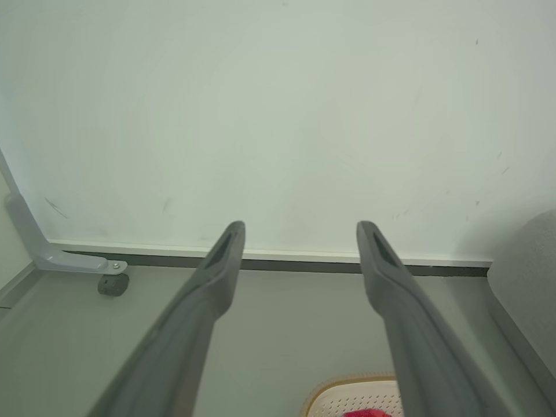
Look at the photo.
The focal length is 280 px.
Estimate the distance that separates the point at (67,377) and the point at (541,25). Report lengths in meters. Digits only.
1.099
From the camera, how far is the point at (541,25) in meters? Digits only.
0.457
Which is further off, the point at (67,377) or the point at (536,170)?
point at (536,170)
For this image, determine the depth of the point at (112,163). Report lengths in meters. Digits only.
0.628
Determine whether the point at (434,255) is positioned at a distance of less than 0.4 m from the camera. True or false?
False
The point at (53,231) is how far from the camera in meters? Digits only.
0.722
